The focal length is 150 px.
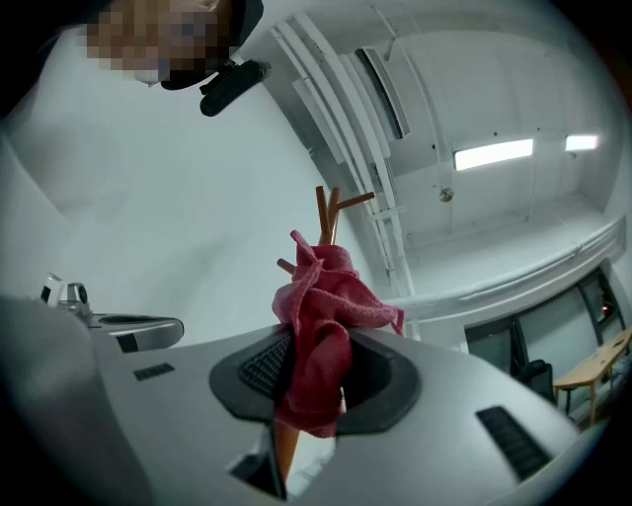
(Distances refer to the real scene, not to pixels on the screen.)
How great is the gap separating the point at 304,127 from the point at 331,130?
0.338m

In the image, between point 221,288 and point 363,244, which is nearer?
point 221,288

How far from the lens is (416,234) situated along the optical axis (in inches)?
82.47

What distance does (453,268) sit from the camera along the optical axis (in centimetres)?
154.1

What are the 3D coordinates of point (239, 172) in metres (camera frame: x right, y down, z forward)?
(-0.278, -0.297, 0.465)

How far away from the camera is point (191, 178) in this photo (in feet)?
1.019

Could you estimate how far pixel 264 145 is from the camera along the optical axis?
24.30 inches

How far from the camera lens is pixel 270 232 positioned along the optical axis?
0.547m

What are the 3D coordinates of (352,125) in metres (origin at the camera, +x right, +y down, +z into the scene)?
(0.283, -1.026, 0.946)

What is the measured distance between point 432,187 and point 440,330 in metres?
1.752

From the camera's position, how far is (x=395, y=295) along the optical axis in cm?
173.4

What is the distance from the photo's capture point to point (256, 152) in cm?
56.0

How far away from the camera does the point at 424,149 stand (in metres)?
1.251

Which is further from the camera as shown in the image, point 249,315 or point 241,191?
point 241,191

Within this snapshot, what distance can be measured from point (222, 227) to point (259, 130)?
0.594 metres

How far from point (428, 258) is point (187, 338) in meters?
2.453

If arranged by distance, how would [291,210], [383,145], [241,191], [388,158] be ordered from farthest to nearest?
1. [388,158]
2. [383,145]
3. [291,210]
4. [241,191]

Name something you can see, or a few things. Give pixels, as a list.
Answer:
- ceiling light [492,152]
- brown coat rack pole [282,450]
- bunched red cloth [331,295]
